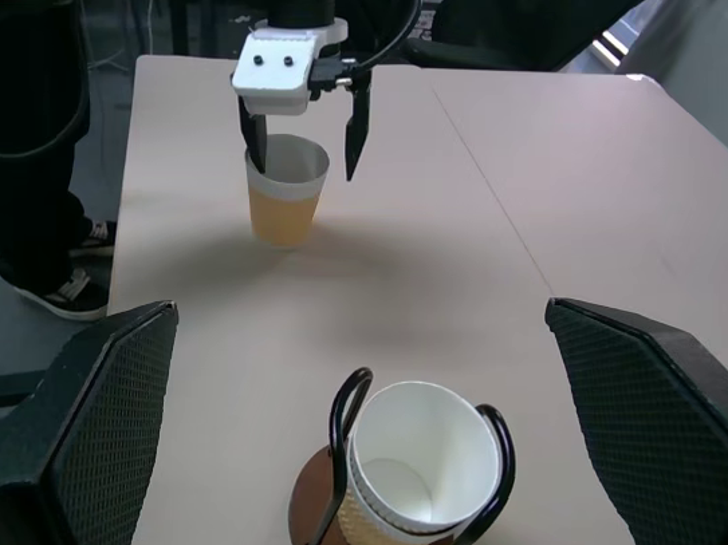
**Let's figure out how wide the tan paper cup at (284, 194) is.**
2.3 in, roughly.

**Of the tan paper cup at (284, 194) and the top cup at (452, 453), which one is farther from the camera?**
The tan paper cup is the more distant one.

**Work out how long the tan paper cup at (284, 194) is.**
Looks like 3.7 in.

